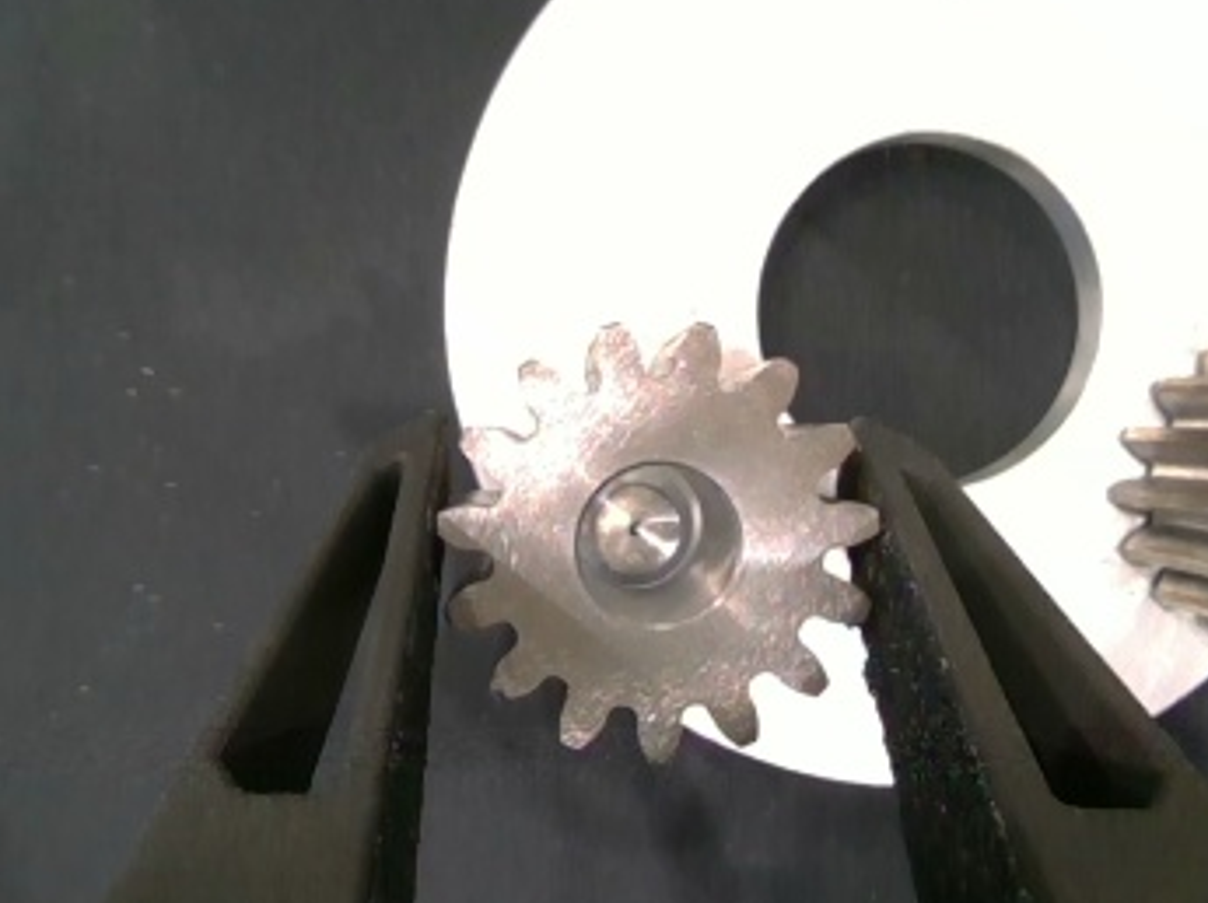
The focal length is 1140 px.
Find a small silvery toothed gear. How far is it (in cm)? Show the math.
Position in the image: (653, 516)
Edges: (625, 705), (698, 327)
Apparent span = √((698 - 625)² + (705 - 327)²) = 385 px
Physical span ≈ 3.6 cm
Depth = focal length × physical span / apparent span = 1140 × 3.6 / 385 = 10.7 cm
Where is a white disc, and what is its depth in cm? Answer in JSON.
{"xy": [768, 36], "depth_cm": 16.1}
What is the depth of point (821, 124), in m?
0.163
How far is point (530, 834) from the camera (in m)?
0.174
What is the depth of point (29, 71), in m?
0.163
